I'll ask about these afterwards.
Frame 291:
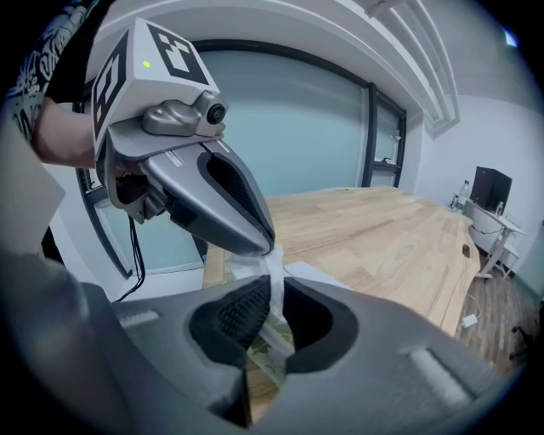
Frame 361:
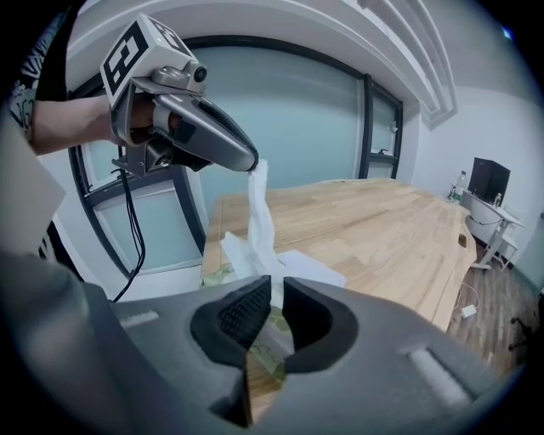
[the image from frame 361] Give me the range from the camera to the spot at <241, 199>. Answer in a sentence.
The photo places the spot at <241, 199> at a depth of 21.6 in.
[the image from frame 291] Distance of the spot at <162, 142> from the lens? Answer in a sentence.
The distance from the camera to the spot at <162, 142> comes out to 2.8 in.
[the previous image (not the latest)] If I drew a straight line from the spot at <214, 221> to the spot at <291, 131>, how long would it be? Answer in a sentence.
The estimated distance from the spot at <291, 131> to the spot at <214, 221> is 40.6 in.
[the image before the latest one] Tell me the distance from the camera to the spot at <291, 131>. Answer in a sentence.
The depth of the spot at <291, 131> is 34.8 in.
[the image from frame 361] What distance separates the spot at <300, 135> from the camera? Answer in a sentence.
The distance between the lens and the spot at <300, 135> is 37.0 in.
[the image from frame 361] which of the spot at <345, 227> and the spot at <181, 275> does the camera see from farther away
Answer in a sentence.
Between the spot at <345, 227> and the spot at <181, 275>, the one lying at greater depth is the spot at <181, 275>.
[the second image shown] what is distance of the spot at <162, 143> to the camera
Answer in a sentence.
The depth of the spot at <162, 143> is 4.0 in.
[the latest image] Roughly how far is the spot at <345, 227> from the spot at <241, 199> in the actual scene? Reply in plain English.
Straight-line distance, the spot at <345, 227> to the spot at <241, 199>: 16.6 in.
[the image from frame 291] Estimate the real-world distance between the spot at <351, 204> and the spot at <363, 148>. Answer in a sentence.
Going straight from the spot at <351, 204> to the spot at <363, 148> covers 44.1 in.
